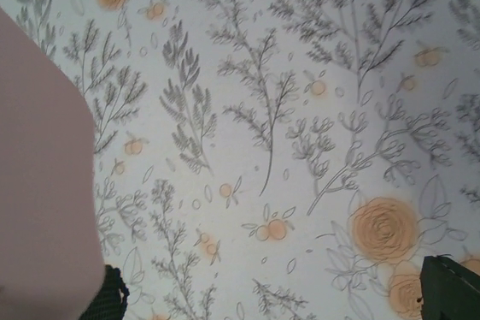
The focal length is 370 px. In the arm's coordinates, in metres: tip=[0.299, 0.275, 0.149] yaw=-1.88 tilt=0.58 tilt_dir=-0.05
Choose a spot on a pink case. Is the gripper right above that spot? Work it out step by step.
Pink case: at (3, 259)
Going straight down, the gripper lands at: (314, 231)
Error right in the picture ~ -0.045 m
Error up in the picture ~ 0.011 m (measured in the arm's xy plane; from this camera angle, the point appears below the landing spot)
Picture right, in the arm's axes = (cos(yaw), sin(yaw)) = (cos(-1.88), sin(-1.88)) = (-0.304, -0.953)
Picture up, in the arm's axes = (-sin(yaw), cos(yaw)) = (0.953, -0.304)
Move = error right * picture right + error up * picture up = -0.045 * (-0.304, -0.953) + 0.011 * (0.953, -0.304) = (0.024, 0.040) m
New position = tip + move = (0.299, 0.275) + (0.024, 0.040) = (0.323, 0.315) m
Distance to move = sqrt(0.024**2 + 0.040**2) = 0.047 m
Lined up (within 0.02 m)? 0.047 >= 0.02, so no
